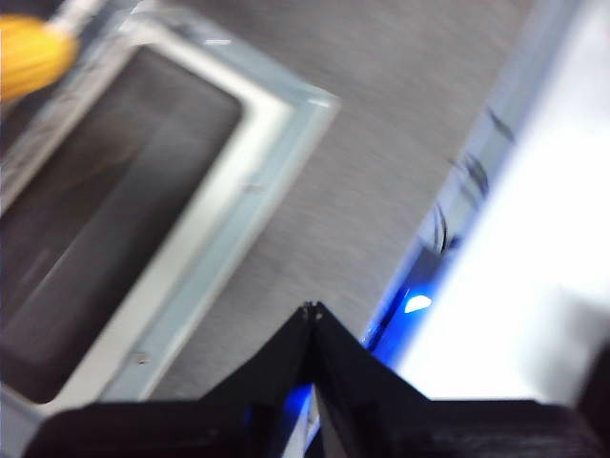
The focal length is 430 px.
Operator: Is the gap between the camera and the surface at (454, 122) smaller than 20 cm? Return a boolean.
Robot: false
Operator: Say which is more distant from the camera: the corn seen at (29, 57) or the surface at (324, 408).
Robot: The corn seen at (29, 57) is deeper.
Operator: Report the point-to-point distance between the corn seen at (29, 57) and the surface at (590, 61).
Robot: I get 43.4 cm.
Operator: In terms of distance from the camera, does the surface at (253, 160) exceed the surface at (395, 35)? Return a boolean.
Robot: false
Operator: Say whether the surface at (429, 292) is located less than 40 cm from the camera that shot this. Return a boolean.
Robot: true
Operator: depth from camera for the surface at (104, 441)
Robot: 5.2 cm.
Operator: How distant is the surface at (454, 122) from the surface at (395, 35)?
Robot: approx 8.9 cm
